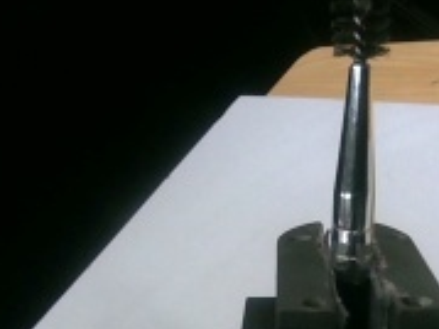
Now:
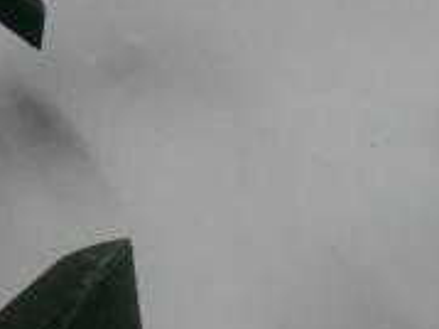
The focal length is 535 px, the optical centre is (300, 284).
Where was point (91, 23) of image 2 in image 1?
[112, 327]
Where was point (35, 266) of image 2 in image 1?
out of view
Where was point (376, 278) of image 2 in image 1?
out of view
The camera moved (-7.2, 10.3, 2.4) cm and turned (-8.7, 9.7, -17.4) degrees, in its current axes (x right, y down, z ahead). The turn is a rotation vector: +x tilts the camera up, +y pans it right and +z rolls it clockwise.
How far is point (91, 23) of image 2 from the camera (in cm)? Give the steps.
Same point in image 1: (112, 327)
Lens distortion: small
Without the rotation = (112, 327) rotated by (8.7, -9.7, 17.4) degrees = (10, 169)
Shift in y = 169 - 23 = 146 px
Pixels from centre = 169 - 284 = -115 px
Depth = (focal length · move down - pixels from centre · move ahead) / shift = (535 · 10.3 - (-115) · 2.4) / 146 = (5510.5 - (-276)) / 146 = 5786.5 / 146 = 39.6 cm
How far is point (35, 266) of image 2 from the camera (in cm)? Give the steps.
Same point in image 1: out of view, so can't triangulate
Depth by eye ≈ 25.6 cm
